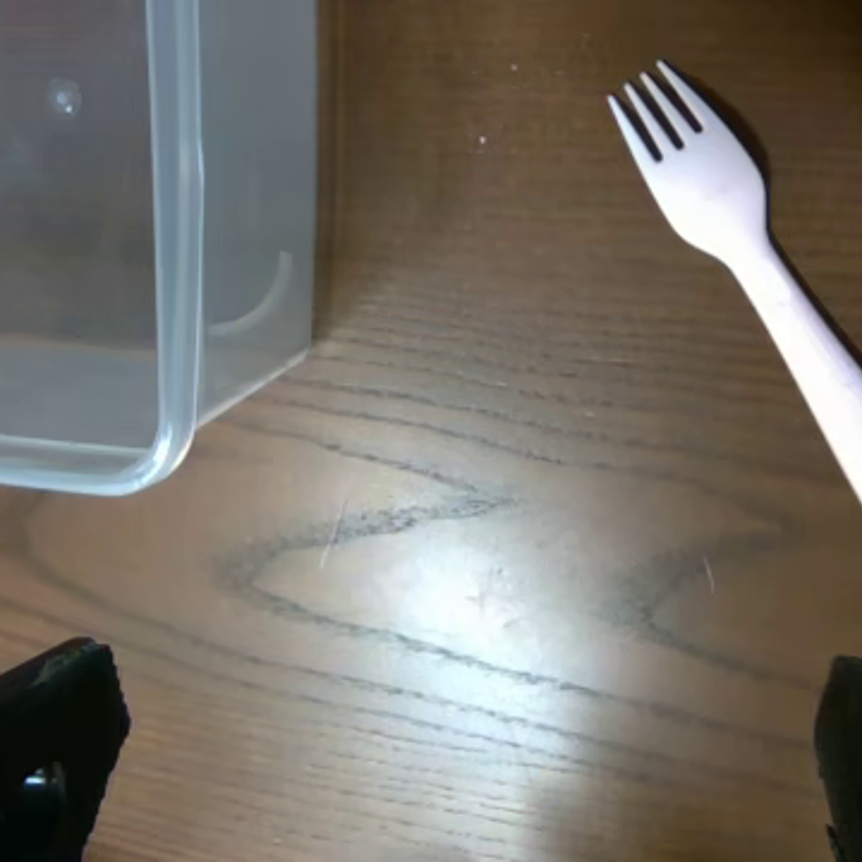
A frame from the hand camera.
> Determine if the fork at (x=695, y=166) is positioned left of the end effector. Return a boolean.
false
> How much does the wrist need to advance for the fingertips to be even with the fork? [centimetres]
around 14.5 cm
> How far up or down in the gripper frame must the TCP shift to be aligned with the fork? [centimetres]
up 4.9 cm
